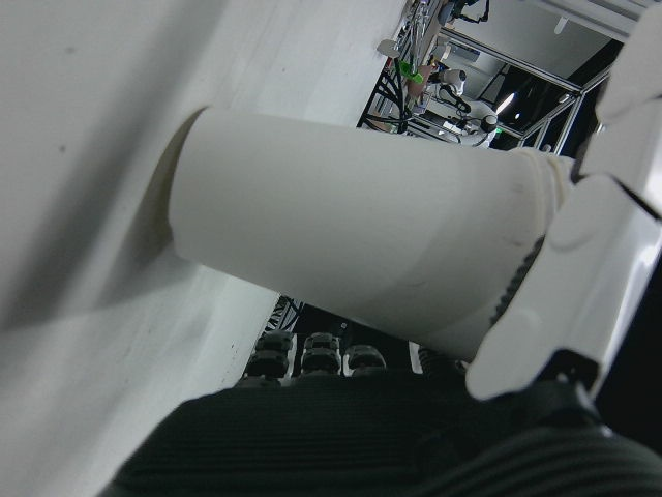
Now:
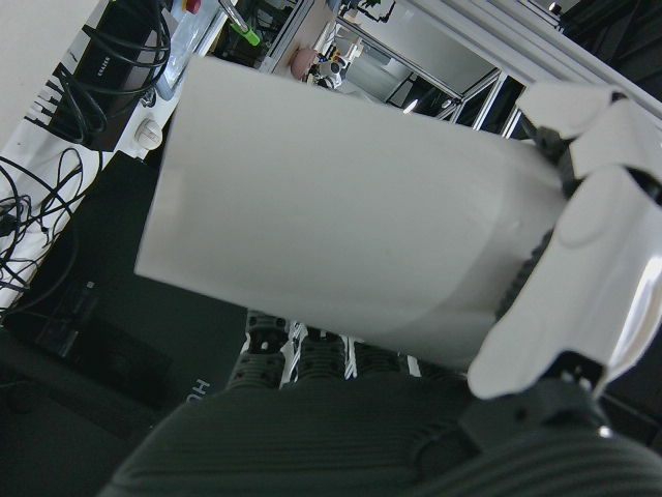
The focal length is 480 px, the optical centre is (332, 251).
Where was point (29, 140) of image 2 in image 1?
hidden
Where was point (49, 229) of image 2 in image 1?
hidden
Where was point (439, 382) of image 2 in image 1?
on the gripper
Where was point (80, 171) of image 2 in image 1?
hidden
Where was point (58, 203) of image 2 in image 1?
hidden
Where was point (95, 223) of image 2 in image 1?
hidden
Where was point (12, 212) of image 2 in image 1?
hidden
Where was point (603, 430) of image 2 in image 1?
on the gripper
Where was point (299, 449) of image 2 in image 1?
on the gripper
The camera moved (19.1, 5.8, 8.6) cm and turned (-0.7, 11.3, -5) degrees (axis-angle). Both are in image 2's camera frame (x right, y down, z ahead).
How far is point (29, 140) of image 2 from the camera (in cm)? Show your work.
Same point in image 1: hidden, so can't triangulate
Estimated depth ≈ 53.1 cm
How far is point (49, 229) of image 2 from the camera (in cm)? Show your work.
Same point in image 1: hidden, so can't triangulate
Estimated depth ≈ 64.3 cm
